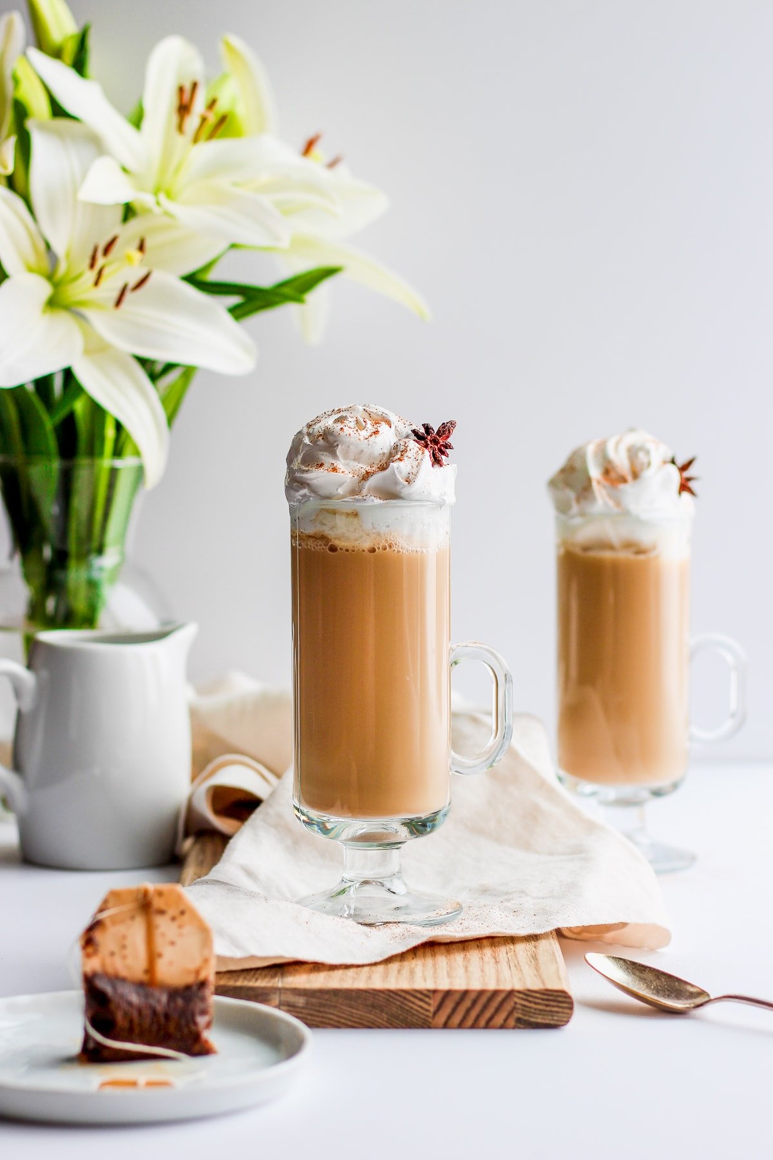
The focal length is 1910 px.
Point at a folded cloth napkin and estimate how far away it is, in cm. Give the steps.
Pixel: (462, 860)
Edges: (188, 814), (654, 881)
Size in the image = √((654 − 188)² + (881 − 814)²) = 471 px
True size ≈ 18.1 cm
Distance from the camera = focal length × true size / size in the image = 1910 × 18.1 / 471 = 73.4 cm
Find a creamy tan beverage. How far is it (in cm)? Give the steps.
Pixel: (378, 655)
Edges: (369, 404), (387, 919)
Size in the image = √((387 − 369)² + (919 − 404)²) = 515 px
True size ≈ 18.4 cm
Distance from the camera = focal length × true size / size in the image = 1910 × 18.4 / 515 = 68.2 cm
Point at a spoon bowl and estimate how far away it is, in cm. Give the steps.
Pixel: (649, 984)
Edges: (585, 958), (709, 1001)
Size in the image = √((709 − 585)² + (1001 − 958)²) = 131 px
True size ≈ 4.3 cm
Distance from the camera = focal length × true size / size in the image = 1910 × 4.3 / 131 = 62.7 cm
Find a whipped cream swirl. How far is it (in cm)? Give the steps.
Pixel: (363, 459)
Edges: (288, 452), (455, 470)
Size in the image = √((455 − 288)² + (470 − 452)²) = 168 px
True size ≈ 5.9 cm
Distance from the camera = focal length × true size / size in the image = 1910 × 5.9 / 168 = 67.1 cm
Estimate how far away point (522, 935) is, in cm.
65.2
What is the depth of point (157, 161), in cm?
86.2
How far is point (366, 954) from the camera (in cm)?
63.5
